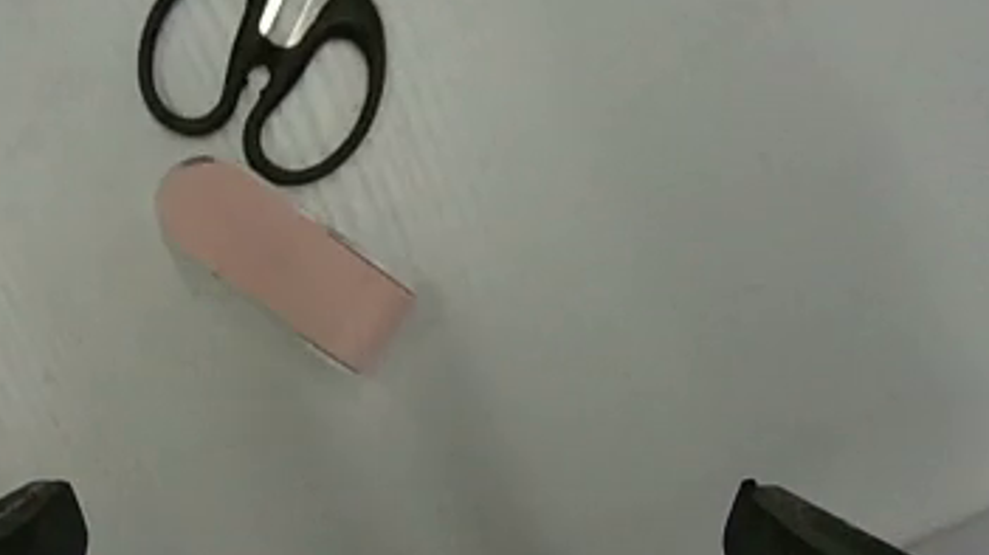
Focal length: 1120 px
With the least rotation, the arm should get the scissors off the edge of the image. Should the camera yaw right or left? right
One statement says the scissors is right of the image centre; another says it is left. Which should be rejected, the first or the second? the first
